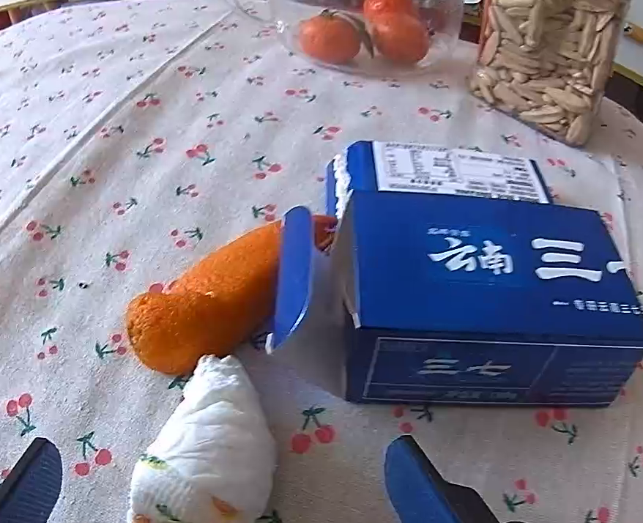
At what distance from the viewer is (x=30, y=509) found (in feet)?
0.236

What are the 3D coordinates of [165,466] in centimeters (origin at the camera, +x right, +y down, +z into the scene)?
(-3.9, 5.3, 10.3)

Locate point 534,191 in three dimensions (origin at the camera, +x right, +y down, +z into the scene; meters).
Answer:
(0.099, -0.034, 0.190)

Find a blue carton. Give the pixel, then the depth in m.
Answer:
(490, 279), 0.130 m

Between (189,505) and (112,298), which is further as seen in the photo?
(112,298)

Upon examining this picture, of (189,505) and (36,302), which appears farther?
(36,302)

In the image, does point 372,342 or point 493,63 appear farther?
point 493,63

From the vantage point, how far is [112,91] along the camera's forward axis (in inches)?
10.24

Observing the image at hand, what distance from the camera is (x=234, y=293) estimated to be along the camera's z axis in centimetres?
14.7

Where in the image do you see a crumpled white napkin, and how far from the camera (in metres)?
(204, 506), 0.098 metres

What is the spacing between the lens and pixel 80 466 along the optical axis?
0.409 ft

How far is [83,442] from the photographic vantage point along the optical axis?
13.0cm

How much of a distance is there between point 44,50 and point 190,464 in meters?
0.400

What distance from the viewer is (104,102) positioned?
0.825ft

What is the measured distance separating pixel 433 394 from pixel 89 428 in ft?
0.387

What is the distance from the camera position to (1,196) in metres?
0.201

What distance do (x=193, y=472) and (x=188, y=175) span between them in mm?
151

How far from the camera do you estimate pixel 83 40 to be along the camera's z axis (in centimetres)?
32.8

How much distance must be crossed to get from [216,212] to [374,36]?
6.49 inches
